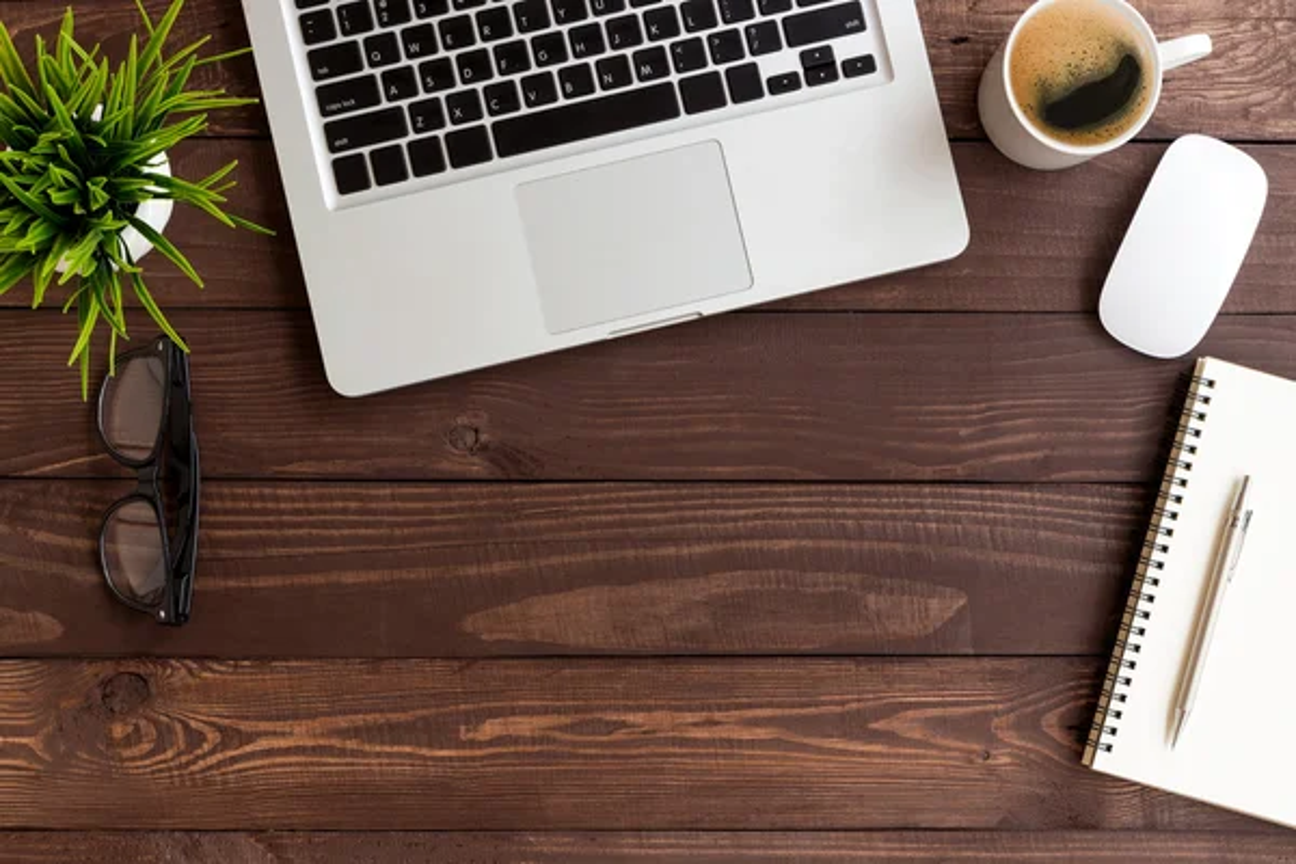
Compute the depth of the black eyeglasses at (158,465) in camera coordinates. About 0.872 meters from the camera.
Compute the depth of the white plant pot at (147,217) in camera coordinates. About 0.839 meters from the camera.
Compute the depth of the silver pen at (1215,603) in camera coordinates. About 0.870 meters from the camera.
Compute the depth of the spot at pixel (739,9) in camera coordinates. About 0.850 meters from the camera.
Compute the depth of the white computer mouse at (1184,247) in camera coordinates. About 0.877 meters from the camera.
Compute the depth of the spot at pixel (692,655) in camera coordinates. About 0.890 meters from the camera.
